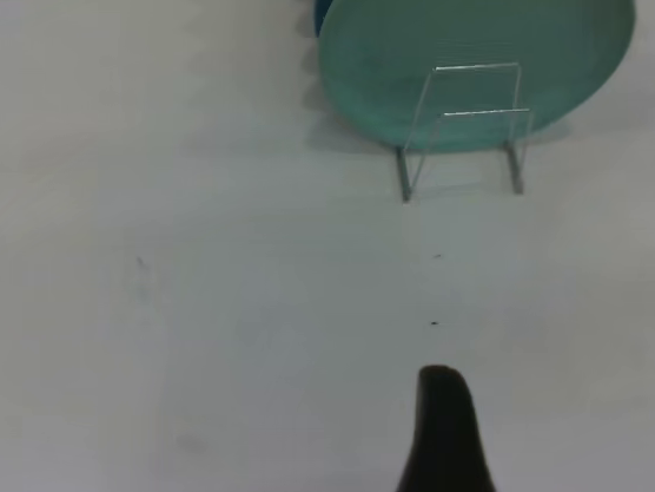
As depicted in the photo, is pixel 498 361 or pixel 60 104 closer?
pixel 498 361

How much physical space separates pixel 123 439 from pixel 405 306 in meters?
0.21

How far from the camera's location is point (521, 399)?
47.5cm

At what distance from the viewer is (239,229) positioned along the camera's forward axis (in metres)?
0.53

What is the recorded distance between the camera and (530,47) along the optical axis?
475 mm

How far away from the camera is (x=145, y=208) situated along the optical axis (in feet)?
1.77

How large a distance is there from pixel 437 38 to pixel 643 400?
271mm

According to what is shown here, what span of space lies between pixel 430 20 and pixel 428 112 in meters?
0.07

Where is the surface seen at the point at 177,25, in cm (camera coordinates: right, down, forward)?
(-12.4, -18.3, 60.4)

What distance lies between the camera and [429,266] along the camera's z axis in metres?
0.51

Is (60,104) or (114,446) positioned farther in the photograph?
(60,104)

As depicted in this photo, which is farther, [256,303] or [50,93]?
[50,93]

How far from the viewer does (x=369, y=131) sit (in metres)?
0.53

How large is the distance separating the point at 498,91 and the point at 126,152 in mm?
282

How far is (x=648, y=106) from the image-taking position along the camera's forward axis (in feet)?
1.82

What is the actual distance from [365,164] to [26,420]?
0.975ft

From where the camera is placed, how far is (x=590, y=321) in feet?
1.62

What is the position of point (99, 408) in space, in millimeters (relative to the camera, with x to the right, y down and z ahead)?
(-152, 109, 486)

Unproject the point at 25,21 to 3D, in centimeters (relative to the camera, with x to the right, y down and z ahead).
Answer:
(-25.2, -18.7, 61.2)

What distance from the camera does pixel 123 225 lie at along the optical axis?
536 mm

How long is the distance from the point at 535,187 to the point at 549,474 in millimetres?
204
